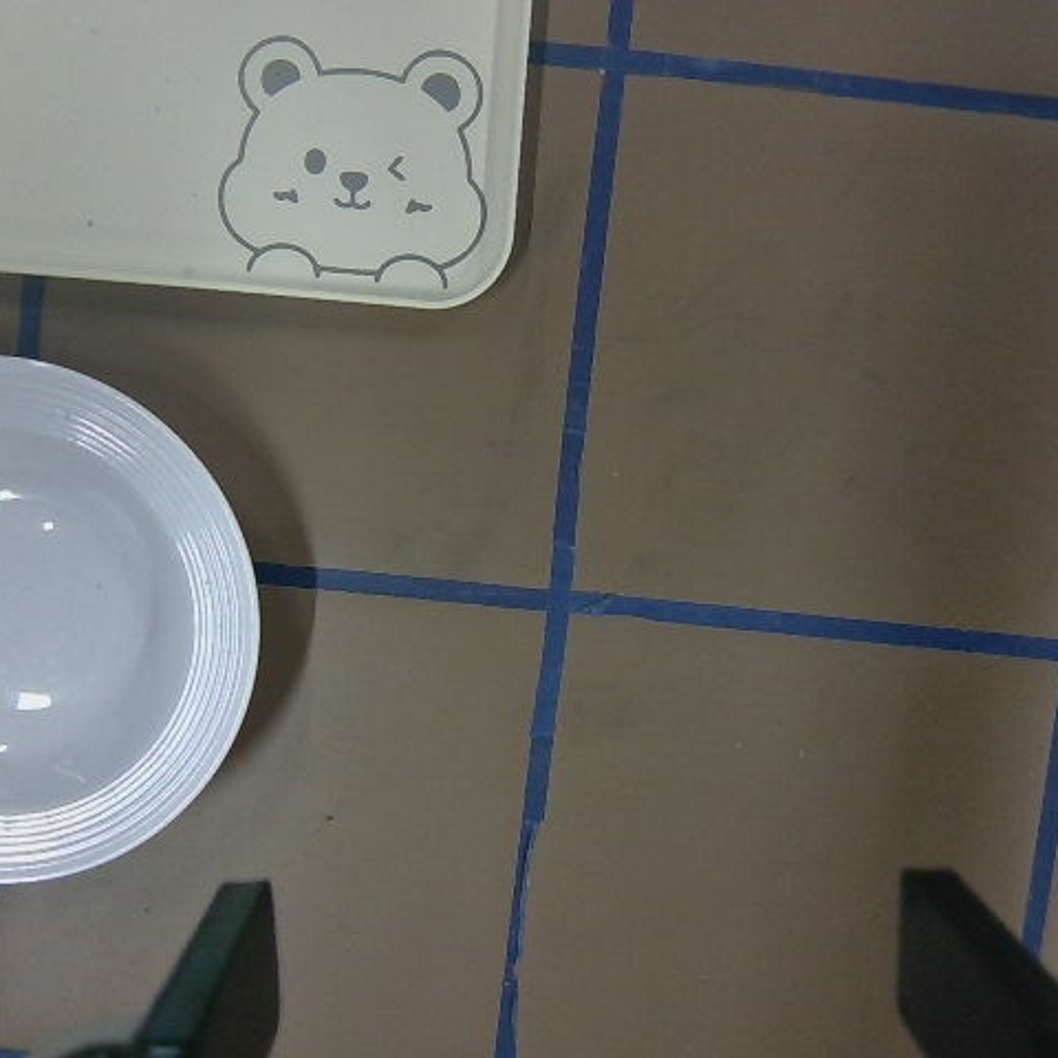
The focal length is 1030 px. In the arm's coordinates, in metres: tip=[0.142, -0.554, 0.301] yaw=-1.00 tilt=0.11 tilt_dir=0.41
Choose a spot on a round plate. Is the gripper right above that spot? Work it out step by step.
Round plate: at (27, 611)
Going straight down, the gripper lands at: (524, 652)
Gap right in the image ≈ -0.220 m
Gap up in the image ≈ 0.025 m
Image right, in the arm's axes = (cos(yaw), sin(yaw)) = (cos(-1.00), sin(-1.00)) = (0.540, -0.841)
Image up, in the arm's axes = (-sin(yaw), cos(yaw)) = (0.841, 0.540)
Move = gap right × image right + gap up × image up = -0.220 × (0.540, -0.841) + 0.025 × (0.841, 0.540) = (-0.098, 0.199) m
New position = tip + move = (0.142, -0.554) + (-0.098, 0.199) = (0.044, -0.355) m
Distance to move = √((-0.098)² + 0.199²) = 0.222 m
Lined up (within 0.02 m)? 0.222 ≥ 0.02, so no
